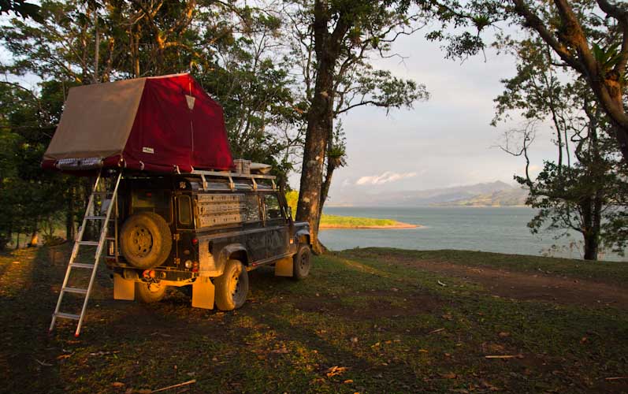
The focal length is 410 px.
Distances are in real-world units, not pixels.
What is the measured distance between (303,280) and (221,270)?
10.5ft

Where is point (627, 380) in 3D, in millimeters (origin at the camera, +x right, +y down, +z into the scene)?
(3172, 1853, 4148)

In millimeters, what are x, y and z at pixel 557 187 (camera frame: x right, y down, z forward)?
(11270, -419, 18984)

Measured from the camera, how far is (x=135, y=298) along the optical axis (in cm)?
700

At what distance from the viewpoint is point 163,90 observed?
6207mm

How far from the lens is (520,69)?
21.3 m

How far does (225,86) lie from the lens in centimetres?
1986

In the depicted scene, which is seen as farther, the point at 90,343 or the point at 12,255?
the point at 12,255

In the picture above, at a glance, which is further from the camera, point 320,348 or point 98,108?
point 98,108

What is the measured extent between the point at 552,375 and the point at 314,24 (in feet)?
41.0

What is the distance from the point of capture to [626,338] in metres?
5.36

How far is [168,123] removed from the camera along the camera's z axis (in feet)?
20.4

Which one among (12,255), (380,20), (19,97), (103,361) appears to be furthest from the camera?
(19,97)

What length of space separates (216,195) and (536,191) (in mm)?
18397

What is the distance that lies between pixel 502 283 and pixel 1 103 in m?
21.2

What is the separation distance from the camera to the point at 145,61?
18.3 metres

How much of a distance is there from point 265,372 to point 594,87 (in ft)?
18.0

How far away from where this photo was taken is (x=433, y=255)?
15.6 m

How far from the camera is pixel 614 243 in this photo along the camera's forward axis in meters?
18.9

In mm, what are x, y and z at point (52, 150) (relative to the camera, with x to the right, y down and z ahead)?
(-3705, -653, 5809)

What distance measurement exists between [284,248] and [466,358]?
4360 millimetres

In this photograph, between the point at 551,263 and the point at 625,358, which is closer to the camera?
the point at 625,358

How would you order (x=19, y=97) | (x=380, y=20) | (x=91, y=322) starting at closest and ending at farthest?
(x=91, y=322), (x=380, y=20), (x=19, y=97)
